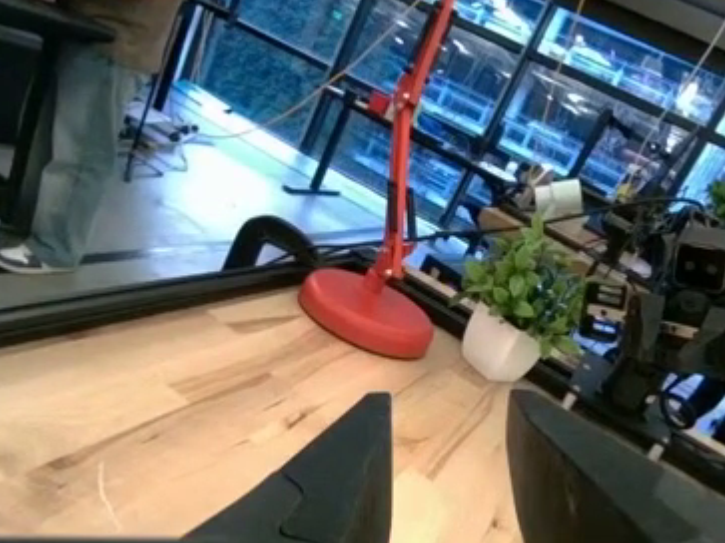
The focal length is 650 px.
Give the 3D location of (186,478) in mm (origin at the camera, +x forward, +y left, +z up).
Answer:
(360, 98, -115)

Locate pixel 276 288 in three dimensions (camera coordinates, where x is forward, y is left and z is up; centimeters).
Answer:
(68.2, 8.9, -1.8)

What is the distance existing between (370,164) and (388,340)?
4438mm

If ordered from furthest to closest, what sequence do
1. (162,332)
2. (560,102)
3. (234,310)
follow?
(560,102) → (234,310) → (162,332)

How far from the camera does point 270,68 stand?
16.274ft

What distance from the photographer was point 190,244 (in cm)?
316.9

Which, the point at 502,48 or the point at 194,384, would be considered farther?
the point at 502,48

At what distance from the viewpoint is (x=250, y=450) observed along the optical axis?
0.41 m

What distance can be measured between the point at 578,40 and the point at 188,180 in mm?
2718

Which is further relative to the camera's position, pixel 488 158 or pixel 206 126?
pixel 206 126

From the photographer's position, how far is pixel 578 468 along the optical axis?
0.07 m

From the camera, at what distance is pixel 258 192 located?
4.59 metres

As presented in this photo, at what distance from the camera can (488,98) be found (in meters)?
4.56

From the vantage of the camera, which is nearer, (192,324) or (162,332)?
(162,332)

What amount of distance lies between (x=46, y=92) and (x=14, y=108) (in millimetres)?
1154

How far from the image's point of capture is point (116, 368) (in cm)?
43.2

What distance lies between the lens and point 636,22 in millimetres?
4225

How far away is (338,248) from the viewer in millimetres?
787

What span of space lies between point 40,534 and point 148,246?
2780 mm

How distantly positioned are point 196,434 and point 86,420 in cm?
6.4

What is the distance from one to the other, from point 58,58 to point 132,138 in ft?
7.29

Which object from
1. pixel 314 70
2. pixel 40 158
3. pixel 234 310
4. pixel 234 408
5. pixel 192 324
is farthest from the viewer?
pixel 314 70

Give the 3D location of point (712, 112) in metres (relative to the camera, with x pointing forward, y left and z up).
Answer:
(4.149, -2.285, 1.039)
